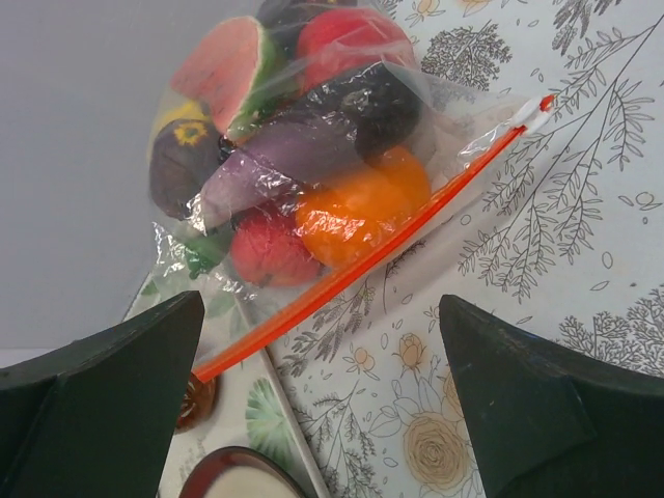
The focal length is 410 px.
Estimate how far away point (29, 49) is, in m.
0.341
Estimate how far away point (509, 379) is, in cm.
9.5
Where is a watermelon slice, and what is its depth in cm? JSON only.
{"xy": [229, 72], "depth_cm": 23.8}
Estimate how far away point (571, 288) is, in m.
0.190
